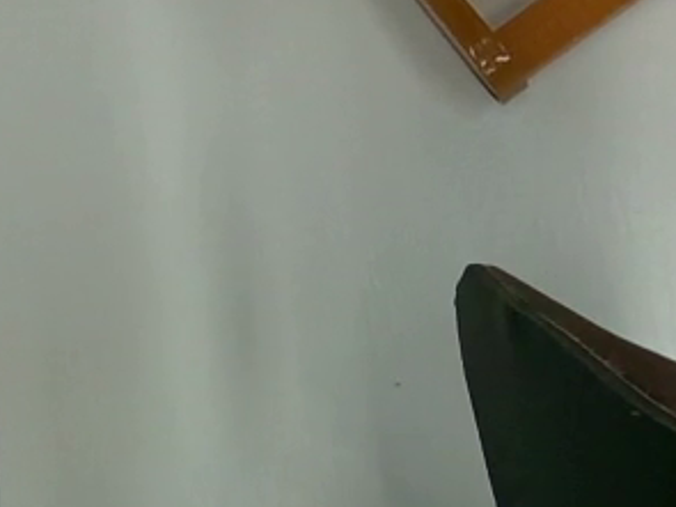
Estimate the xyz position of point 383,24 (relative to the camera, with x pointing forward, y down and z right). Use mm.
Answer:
(357, -91, 18)

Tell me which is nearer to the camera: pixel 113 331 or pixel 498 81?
pixel 498 81

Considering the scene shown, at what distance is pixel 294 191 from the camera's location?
0.363 meters

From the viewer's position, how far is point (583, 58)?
34.0 centimetres

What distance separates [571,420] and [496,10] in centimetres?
26.4

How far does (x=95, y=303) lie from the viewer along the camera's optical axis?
1.254 feet

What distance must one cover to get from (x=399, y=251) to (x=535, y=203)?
0.052 metres

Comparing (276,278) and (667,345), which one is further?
(276,278)

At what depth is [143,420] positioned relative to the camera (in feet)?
1.231

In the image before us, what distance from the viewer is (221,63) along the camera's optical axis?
373 mm

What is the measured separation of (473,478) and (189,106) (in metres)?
0.184

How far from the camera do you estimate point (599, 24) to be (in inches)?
12.69

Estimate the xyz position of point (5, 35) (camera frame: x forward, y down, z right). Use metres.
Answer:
(0.400, -0.103, -0.157)

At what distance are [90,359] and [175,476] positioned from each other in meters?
0.061

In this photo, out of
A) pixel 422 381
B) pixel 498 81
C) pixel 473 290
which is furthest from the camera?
pixel 422 381

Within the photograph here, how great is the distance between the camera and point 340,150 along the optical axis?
0.359 m

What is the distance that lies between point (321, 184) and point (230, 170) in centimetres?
4.0

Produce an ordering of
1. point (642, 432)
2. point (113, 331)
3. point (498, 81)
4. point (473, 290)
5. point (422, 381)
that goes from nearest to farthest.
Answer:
point (642, 432)
point (473, 290)
point (498, 81)
point (422, 381)
point (113, 331)

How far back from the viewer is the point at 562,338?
0.113 metres

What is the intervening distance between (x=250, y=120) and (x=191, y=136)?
2.7 centimetres

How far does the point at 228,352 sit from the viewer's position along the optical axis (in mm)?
367

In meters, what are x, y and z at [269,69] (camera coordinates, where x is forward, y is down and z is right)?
(0.368, -0.076, -0.029)

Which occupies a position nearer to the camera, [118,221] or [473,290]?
[473,290]
